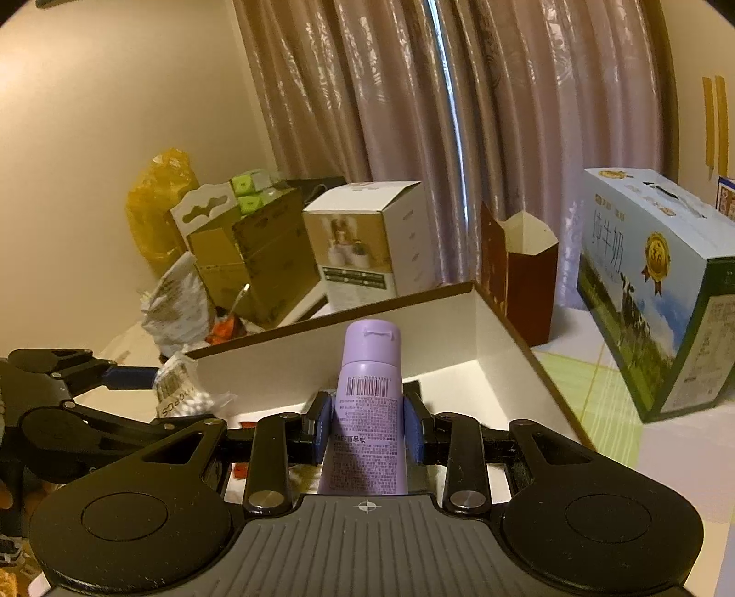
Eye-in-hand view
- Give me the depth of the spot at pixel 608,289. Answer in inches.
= 14.3
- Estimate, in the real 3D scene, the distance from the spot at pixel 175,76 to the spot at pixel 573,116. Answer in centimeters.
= 172.1
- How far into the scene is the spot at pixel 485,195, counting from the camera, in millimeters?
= 1219
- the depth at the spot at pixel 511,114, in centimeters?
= 96.5
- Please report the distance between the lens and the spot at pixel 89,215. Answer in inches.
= 42.5
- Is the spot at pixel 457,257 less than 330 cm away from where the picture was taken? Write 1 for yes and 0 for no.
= 1
